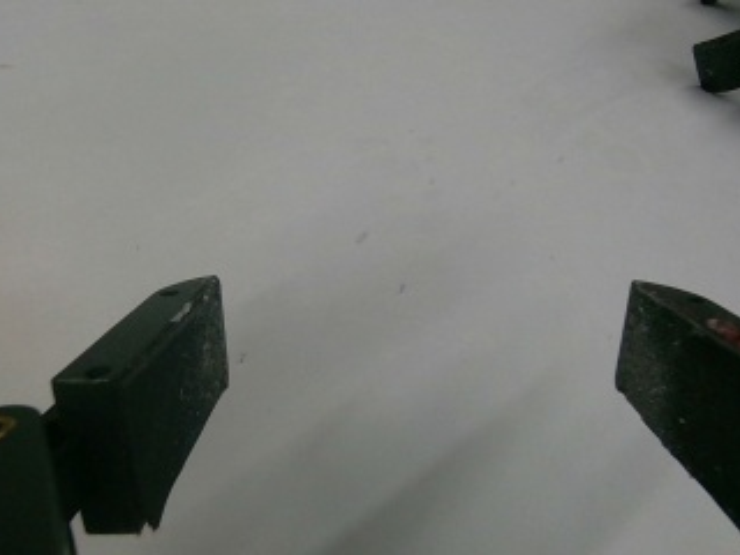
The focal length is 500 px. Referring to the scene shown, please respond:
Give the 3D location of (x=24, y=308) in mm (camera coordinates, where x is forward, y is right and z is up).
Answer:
(136, -95, -9)

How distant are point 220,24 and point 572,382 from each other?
0.648ft

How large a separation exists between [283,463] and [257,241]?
0.221 ft

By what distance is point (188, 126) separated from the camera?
7.05 inches

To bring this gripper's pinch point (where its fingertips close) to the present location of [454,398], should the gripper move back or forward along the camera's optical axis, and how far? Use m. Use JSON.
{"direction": "forward", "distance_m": 0.023}

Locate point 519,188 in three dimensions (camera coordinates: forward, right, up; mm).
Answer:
(179, 53, 32)

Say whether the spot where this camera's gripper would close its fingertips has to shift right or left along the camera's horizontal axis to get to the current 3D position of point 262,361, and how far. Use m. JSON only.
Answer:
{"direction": "left", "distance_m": 0.040}

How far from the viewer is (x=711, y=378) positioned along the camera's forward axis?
74 mm

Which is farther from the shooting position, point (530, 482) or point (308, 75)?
point (308, 75)

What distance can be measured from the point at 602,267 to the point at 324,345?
9.5cm

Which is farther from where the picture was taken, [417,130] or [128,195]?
[417,130]

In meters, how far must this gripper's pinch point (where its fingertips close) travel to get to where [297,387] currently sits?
0.043

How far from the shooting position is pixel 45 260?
145 millimetres

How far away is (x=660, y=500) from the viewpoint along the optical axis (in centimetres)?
12.6

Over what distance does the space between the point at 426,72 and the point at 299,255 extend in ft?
0.349

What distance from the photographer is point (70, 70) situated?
188 mm

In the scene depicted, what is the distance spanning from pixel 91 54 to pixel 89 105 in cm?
3.0

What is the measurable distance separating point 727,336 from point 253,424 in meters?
0.102

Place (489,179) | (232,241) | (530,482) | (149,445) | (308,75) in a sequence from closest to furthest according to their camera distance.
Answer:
(149,445) → (530,482) → (232,241) → (489,179) → (308,75)

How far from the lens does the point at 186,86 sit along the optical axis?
0.625 feet

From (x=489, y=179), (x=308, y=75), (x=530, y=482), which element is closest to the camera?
(x=530, y=482)

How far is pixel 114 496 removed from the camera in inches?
2.60

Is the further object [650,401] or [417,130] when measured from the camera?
[417,130]

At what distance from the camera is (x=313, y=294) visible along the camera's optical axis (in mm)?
148

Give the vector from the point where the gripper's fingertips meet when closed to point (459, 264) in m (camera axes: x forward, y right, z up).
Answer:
(0.047, 0.018, 0.010)

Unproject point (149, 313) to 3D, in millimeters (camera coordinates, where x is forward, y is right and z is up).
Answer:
(80, -35, -6)

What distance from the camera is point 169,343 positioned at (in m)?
0.074
